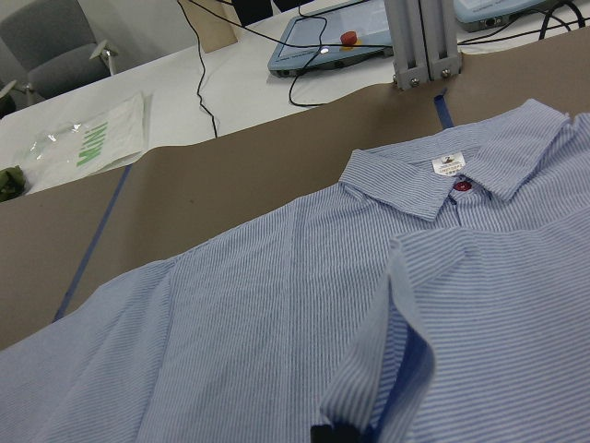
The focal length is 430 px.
Query: Can you measure the pinched fabric at x=387, y=351 to the surface at x=33, y=60?
Result: 249.5 centimetres
Query: I'd like the distance from the camera to the pinched fabric at x=387, y=351.
Result: 19.9 centimetres
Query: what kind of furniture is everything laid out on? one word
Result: table
Query: how far is it the surface at x=41, y=245 to the surface at x=476, y=74
Result: 53.7 centimetres
Query: What is the distance between the camera and the surface at x=76, y=361?
Result: 36.5 centimetres
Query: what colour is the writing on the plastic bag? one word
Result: green
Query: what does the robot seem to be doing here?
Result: folding a shirt
